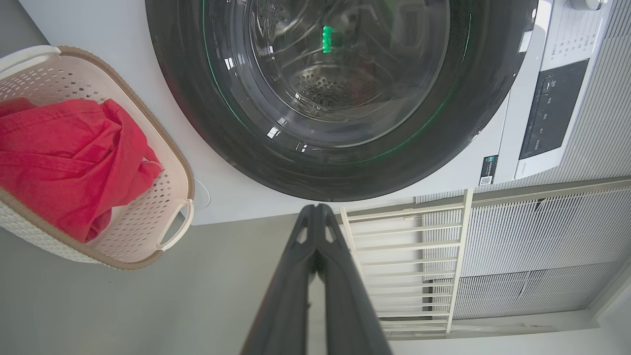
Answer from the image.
A straight line from the red clothes near x=69, y=158 to the point at x=309, y=197 would be 38.9 cm long.
The cream basket near x=172, y=196 is at a depth of 49.9 cm.
Seen from the camera, the point at x=309, y=197 lies at a depth of 46.9 cm.
Of the point at x=229, y=282 and the red clothes near x=69, y=158, the one with the larger depth is the point at x=229, y=282.
The estimated depth of the point at x=150, y=209 from the camera is 48.6 cm.
